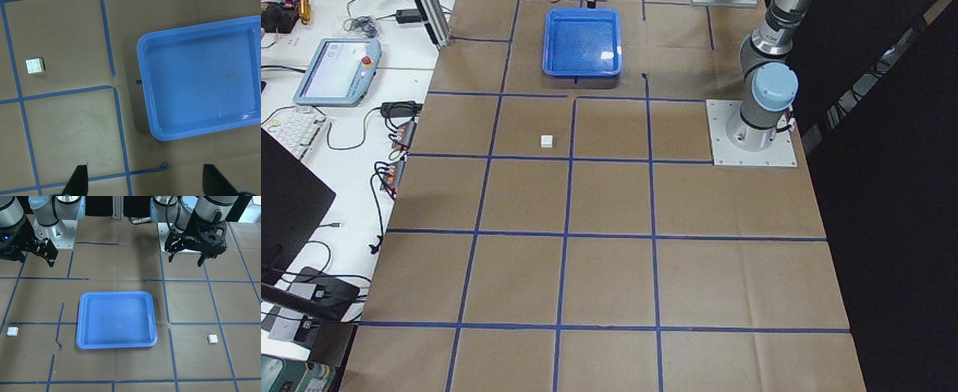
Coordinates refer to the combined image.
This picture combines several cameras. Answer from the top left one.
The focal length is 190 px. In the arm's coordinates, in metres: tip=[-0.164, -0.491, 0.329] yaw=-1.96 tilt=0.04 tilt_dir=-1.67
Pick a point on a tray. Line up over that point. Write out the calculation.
Tray: at (202, 78)
Spot straight below the gripper: (130, 108)
Error right in the image ≈ 0.185 m
Error up in the image ≈ 0.078 m
Image right, in the arm's axes = (cos(yaw), sin(yaw)) = (cos(-1.96), sin(-1.96)) = (-0.379, -0.925)
Image up, in the arm's axes = (-sin(yaw), cos(yaw)) = (0.925, -0.379)
Move = error right * image right + error up * image up = 0.185 * (-0.379, -0.925) + 0.078 * (0.925, -0.379) = (0.002, -0.201) m
Target = tip + move = (-0.164, -0.491) + (0.002, -0.201) = (-0.162, -0.692) m
Length of the move = sqrt(0.002^2 + (-0.201)^2) = 0.201 m
Lined up before moving (within 0.02 m)? 0.201 >= 0.02, so no
